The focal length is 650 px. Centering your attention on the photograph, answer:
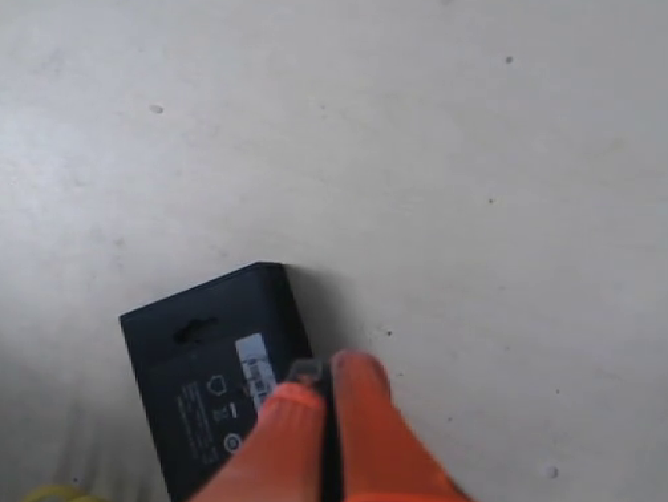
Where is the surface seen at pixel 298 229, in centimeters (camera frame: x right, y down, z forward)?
(-1.2, -0.8, 22.5)

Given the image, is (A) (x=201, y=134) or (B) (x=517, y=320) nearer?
(B) (x=517, y=320)

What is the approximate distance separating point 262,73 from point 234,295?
0.081 meters

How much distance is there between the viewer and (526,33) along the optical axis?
20.7cm

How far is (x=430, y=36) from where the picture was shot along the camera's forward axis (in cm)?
21.5

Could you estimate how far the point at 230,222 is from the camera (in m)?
0.232

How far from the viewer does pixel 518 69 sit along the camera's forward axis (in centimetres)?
20.7

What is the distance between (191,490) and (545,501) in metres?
0.107

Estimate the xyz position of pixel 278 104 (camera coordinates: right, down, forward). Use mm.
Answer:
(-20, -52, 229)

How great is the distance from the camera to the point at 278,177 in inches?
8.96

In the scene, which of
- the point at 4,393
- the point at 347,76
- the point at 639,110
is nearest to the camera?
the point at 639,110

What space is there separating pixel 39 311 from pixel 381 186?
0.139 metres

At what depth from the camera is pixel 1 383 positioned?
254 mm

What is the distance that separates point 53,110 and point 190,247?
8.0 centimetres

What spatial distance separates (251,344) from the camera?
0.664ft

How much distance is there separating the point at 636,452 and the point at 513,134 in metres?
0.101

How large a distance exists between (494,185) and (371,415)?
13.0 centimetres

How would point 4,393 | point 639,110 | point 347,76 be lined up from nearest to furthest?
1. point 639,110
2. point 347,76
3. point 4,393

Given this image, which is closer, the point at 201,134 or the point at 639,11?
the point at 639,11

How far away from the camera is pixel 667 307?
0.192 metres

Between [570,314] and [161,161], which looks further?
[161,161]

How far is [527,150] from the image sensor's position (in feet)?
0.673

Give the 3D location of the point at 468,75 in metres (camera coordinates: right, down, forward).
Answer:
(0.043, -0.057, 0.211)
